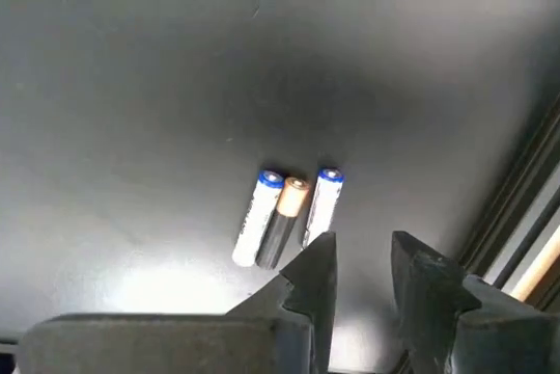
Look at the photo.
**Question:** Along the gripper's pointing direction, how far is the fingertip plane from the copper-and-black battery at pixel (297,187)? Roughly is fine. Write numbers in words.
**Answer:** three centimetres

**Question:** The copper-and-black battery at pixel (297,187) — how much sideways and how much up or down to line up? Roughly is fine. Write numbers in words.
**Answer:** left two centimetres and up one centimetre

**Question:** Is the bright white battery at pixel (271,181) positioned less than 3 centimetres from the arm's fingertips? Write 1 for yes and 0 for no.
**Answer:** 0

